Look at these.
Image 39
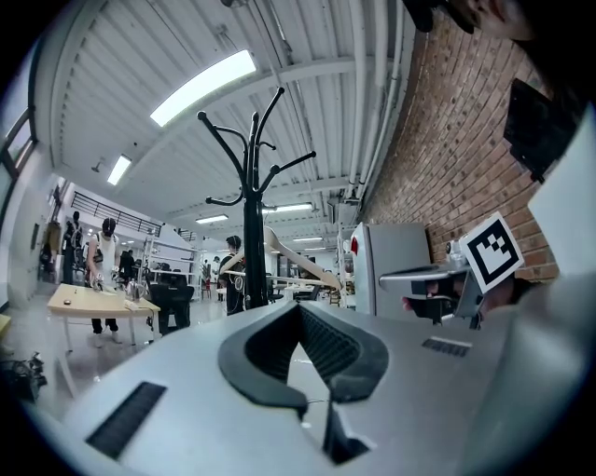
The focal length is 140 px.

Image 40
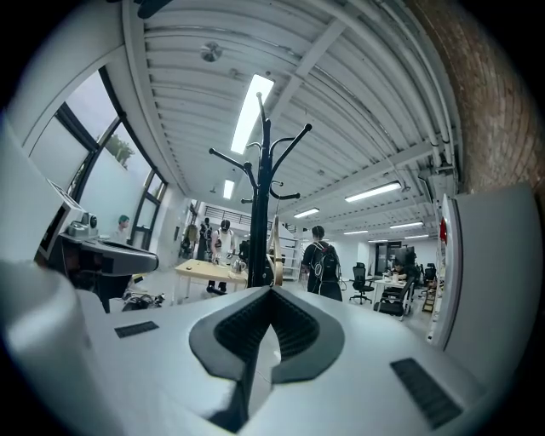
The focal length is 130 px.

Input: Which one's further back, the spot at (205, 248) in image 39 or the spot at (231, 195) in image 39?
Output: That would be the spot at (205, 248) in image 39.
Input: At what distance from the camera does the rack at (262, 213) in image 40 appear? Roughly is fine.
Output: Looks like 0.4 m.
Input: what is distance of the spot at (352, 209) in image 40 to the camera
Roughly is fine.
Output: 3.7 m.
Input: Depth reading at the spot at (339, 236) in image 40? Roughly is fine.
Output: I'd estimate 4.7 m.
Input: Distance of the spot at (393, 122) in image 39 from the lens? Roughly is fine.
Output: 1.2 m.
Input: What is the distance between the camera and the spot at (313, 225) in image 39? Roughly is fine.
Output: Estimated at 4.0 m.
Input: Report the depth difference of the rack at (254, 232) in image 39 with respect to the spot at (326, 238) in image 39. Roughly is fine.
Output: That's about -3.6 m.
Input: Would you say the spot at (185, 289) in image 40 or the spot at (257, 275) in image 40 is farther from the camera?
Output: It's the spot at (185, 289) in image 40.
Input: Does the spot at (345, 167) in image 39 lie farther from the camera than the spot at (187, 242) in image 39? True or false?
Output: False
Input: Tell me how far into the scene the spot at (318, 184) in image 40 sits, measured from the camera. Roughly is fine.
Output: I'd say 3.0 m.
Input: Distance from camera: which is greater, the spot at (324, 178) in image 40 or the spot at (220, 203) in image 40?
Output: It's the spot at (220, 203) in image 40.
